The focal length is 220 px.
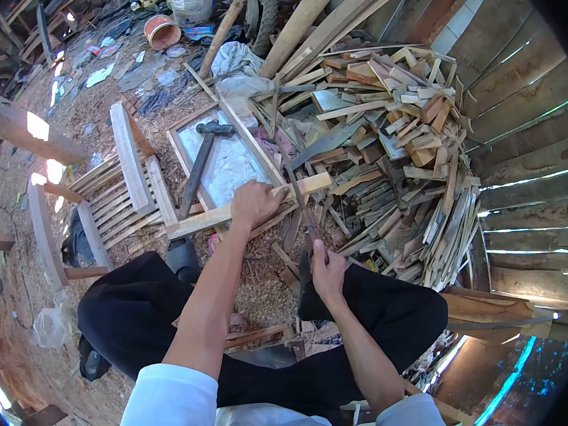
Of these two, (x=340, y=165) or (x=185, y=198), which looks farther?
(x=340, y=165)

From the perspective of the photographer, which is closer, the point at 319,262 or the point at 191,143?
the point at 319,262

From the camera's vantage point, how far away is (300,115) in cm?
84.7

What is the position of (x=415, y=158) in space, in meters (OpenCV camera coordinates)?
(0.407, -0.167, 0.574)

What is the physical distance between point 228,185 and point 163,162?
39.3 centimetres

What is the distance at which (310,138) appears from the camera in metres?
0.825

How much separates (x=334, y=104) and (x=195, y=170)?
51.9cm

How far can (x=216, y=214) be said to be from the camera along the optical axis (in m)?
0.473

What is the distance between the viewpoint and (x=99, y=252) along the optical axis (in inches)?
22.33

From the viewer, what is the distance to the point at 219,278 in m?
0.279

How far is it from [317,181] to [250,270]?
1.295 ft

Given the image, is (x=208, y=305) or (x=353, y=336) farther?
(x=353, y=336)

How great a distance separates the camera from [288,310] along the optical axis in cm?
70.8

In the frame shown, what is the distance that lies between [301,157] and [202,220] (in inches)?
18.05

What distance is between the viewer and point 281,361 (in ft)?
1.558

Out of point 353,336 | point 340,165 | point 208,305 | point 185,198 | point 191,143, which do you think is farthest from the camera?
point 340,165

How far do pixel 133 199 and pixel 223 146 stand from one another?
0.901 feet

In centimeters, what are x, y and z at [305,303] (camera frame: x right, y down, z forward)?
(7.3, 30.0, 68.4)

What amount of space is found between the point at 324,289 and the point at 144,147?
708mm

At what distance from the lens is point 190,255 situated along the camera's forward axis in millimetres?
653

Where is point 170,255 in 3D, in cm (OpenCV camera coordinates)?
(-37.5, 14.1, 65.1)

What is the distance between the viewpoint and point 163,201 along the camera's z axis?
652mm

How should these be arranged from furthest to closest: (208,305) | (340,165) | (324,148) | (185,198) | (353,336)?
1. (340,165)
2. (324,148)
3. (185,198)
4. (353,336)
5. (208,305)
